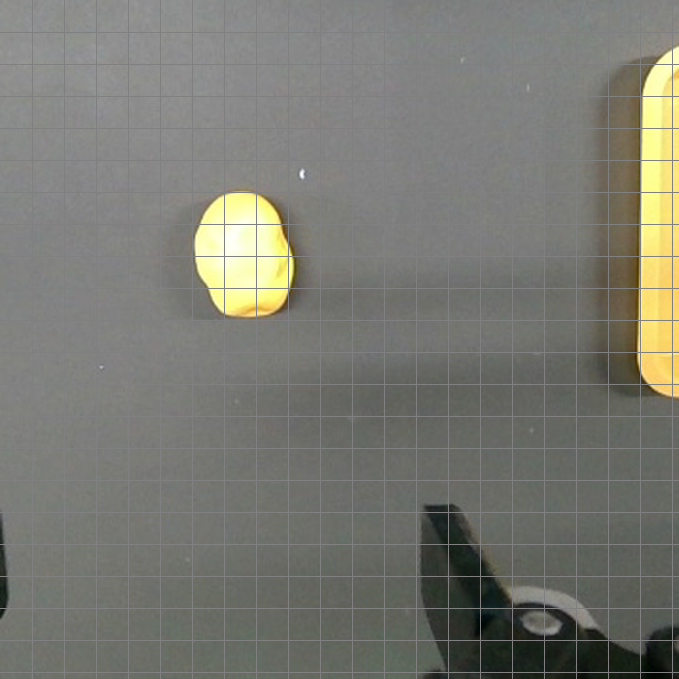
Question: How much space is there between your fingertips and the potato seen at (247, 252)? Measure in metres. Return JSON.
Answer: {"value_m": 0.360}

